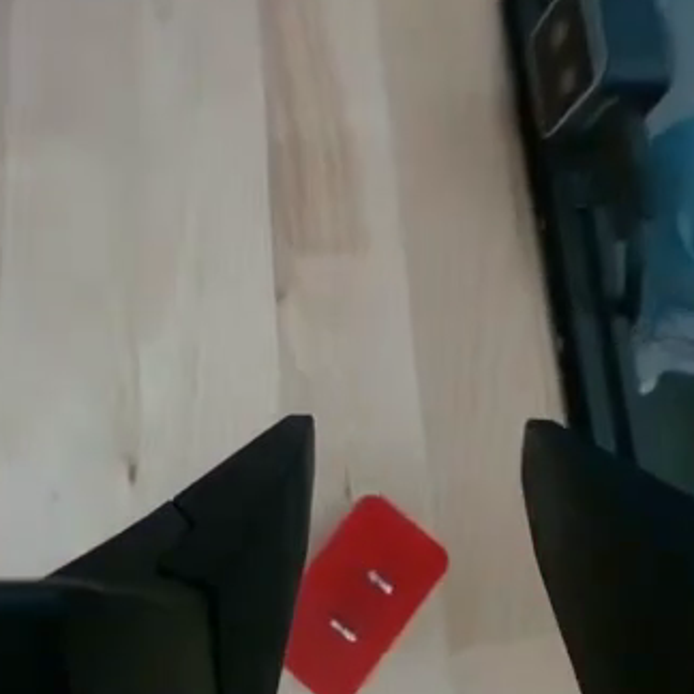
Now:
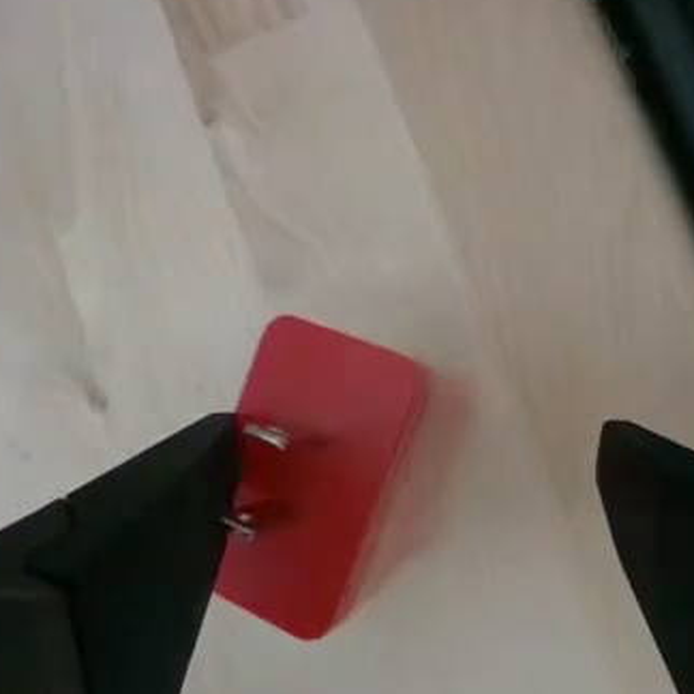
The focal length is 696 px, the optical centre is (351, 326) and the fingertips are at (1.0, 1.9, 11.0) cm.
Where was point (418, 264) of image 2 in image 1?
[396, 441]
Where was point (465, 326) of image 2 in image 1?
[418, 494]
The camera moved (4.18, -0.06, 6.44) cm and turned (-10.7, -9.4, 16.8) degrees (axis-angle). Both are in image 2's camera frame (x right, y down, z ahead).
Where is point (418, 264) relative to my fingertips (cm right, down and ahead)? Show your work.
Same point in image 1: (396, 441)
Lens distortion: small
Without the rotation = (396, 441) rotated by (10.7, 9.4, -16.8) degrees = (524, 278)
Shift in x = 524 − 418 = 106 px
Pixels from centre = 524 − 351 = 173 px
Depth = (focal length × move right − pixels from centre × move ahead) / shift = (696 × 4.18 − 173 × 6.44) / 106 = (2909.28 − 1114.12) / 106 = 1795.16 / 106 = 16.9 cm
Right of the camera = (x − centre x) × depth / focal length = (418 − 351) × 16.9 / 696 = 1.6 cm
Down from the camera = (y − centre y) × depth / focal length = (264 − 326) × 16.9 / 696 = -1.5 cm
Offset = (right, down, depth) − fingertips = (1.6, -1.5, 16.9) − (1.0, 1.9, 11.0) = (0.6, -3.4, 5.9) cm
Between the fingers? no
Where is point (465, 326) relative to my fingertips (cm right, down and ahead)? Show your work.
Same point in image 1: (418, 494)
Lens distortion: small
Without the rotation = (418, 494) rotated by (10.7, 9.4, -16.8) degrees = (560, 322)
Shift in x = 560 − 465 = 95 px
Pixels from centre = 560 − 351 = 209 px
Depth = (focal length × move right − pixels from centre × move ahead) / shift = (696 × 4.18 − 209 × 6.44) / 95 = (2909.28 − 1345.96) / 95 = 1563.32 / 95 = 16.5 cm
Right of the camera = (x − centre x) × depth / focal length = (465 − 351) × 16.5 / 696 = 2.7 cm
Down from the camera = (y − centre y) × depth / focal length = (326 − 326) × 16.5 / 696 = 0.0 cm
Offset = (right, down, depth) − fingertips = (2.7, 0.0, 16.5) − (1.0, 1.9, 11.0) = (1.7, -1.9, 5.5) cm
Between the fingers? no
